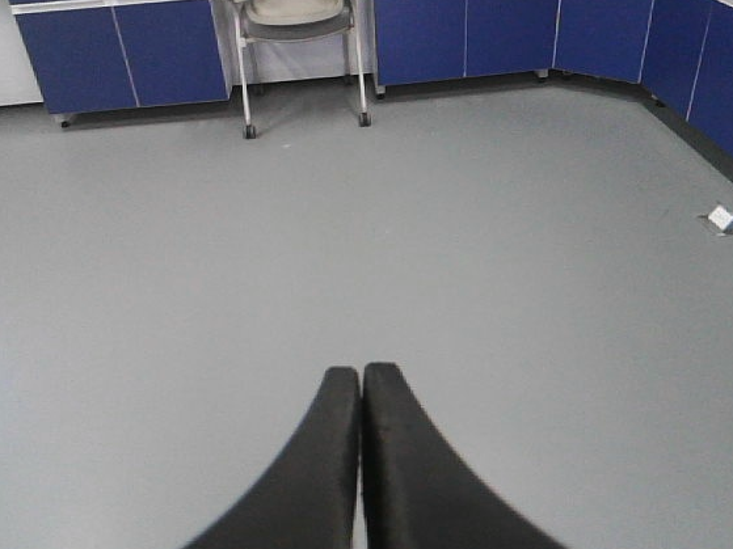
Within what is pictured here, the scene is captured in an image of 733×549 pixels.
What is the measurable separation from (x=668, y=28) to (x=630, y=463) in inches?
75.92

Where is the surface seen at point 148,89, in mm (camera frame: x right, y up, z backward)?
(-917, 781, -2699)

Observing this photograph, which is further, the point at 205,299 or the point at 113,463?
the point at 205,299

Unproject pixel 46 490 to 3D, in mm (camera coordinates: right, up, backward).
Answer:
(-605, -409, -1247)

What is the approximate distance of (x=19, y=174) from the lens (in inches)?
95.75

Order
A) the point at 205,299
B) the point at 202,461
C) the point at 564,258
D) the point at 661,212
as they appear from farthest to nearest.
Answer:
the point at 661,212
the point at 564,258
the point at 205,299
the point at 202,461

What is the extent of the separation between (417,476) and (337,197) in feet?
7.292

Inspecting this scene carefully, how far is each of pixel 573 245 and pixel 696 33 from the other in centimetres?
106.1

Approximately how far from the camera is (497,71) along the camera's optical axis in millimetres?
3008

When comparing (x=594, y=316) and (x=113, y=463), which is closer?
(x=113, y=463)

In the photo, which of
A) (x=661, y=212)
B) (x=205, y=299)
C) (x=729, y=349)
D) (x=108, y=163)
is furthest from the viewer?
(x=108, y=163)

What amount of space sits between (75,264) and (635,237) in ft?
5.388

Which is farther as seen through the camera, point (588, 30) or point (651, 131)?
point (588, 30)

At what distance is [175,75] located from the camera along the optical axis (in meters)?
2.673

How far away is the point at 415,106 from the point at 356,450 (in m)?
2.977

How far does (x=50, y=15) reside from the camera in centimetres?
248.8

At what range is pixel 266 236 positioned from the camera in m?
2.070

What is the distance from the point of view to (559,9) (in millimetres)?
2861

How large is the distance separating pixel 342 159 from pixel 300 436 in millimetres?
2489

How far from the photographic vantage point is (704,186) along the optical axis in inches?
85.00

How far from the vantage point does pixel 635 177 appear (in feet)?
7.344

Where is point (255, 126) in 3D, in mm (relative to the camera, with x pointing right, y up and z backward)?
(-491, 654, -2824)

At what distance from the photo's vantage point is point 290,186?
7.749 feet
